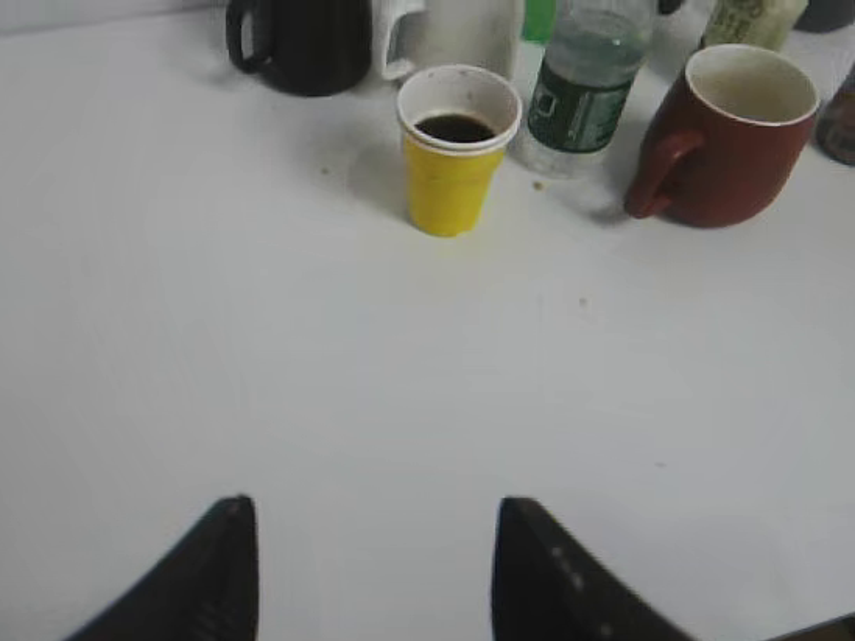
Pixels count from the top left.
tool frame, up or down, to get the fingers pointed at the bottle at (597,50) up
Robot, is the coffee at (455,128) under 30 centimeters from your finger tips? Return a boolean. false
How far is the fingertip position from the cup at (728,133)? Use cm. about 41.3 centimeters
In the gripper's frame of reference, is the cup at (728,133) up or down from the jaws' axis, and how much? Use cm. 3.2 centimeters up
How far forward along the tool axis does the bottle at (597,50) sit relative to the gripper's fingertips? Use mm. about 384 millimeters
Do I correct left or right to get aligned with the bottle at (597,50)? right
